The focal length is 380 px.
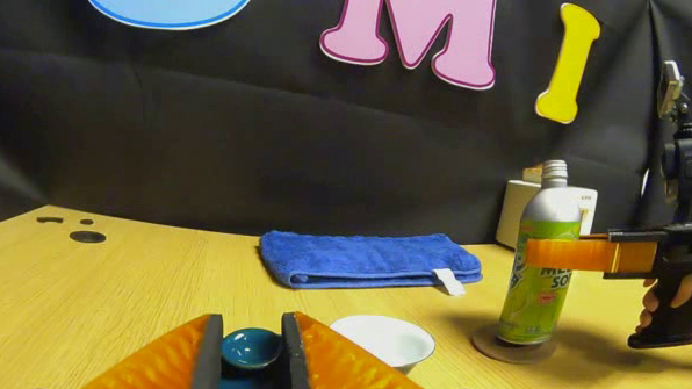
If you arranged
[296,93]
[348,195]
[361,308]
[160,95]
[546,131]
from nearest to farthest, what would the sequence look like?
[361,308] < [160,95] < [296,93] < [348,195] < [546,131]

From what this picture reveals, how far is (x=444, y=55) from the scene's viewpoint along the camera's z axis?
0.620 m

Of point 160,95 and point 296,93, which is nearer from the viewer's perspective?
point 160,95

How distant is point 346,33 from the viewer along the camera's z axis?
54.9 cm

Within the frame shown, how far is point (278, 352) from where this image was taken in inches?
4.94

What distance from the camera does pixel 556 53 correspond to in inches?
28.18

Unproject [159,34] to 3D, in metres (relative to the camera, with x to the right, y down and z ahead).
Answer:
(-0.264, -0.266, 0.444)

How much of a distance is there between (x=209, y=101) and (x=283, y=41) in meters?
0.158

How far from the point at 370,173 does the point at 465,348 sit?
15.60 inches

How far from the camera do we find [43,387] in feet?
0.462

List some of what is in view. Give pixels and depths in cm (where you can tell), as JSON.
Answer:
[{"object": "dark teal teacup lid", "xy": [251, 350], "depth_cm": 12.4}, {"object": "open white teacup", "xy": [383, 340]}]

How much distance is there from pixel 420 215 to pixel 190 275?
455mm

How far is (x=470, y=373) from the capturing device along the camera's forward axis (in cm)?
27.2

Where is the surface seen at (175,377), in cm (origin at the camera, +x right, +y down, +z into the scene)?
(-4.5, 6.3, 8.9)

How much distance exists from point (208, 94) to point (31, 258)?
366 mm

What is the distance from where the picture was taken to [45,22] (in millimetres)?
360

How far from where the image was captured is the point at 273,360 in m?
0.120

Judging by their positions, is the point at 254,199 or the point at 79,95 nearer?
the point at 79,95
